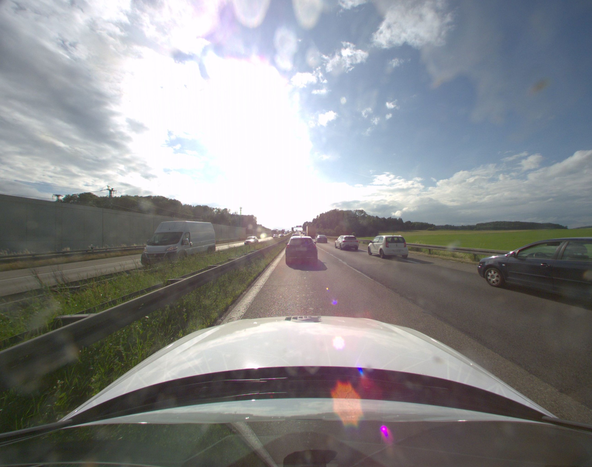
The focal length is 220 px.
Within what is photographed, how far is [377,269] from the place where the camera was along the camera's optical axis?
9.45m

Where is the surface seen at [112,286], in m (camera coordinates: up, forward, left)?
(-1.11, 4.59, 3.90)

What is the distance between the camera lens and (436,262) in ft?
38.8

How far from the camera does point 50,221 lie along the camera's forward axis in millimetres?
22362

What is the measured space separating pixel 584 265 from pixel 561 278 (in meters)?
0.49

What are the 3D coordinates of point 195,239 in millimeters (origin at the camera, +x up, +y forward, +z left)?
(-480, 14594, 6895)

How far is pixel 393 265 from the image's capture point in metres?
10.8

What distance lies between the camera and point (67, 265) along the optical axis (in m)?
15.7

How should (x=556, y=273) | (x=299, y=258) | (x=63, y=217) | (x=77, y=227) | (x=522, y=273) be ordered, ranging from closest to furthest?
(x=556, y=273) < (x=522, y=273) < (x=299, y=258) < (x=63, y=217) < (x=77, y=227)

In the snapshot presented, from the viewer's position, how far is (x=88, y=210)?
87.4 feet

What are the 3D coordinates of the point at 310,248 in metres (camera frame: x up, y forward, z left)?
(-0.85, 11.65, -0.54)

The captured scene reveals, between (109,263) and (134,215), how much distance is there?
2159 cm

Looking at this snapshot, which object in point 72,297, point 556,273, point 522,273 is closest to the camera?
point 72,297

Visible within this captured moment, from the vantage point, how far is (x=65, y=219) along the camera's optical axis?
23.9m

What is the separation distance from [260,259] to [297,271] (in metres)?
3.08

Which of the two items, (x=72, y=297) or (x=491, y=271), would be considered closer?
(x=72, y=297)

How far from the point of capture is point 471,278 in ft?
24.1

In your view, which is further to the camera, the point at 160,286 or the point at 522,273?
the point at 522,273

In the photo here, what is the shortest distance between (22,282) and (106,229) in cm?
2401

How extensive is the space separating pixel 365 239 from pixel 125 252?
28495mm

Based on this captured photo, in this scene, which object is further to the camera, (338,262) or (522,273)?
(338,262)

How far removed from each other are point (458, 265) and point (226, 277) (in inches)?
412

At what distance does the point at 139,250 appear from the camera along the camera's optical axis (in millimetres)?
27119
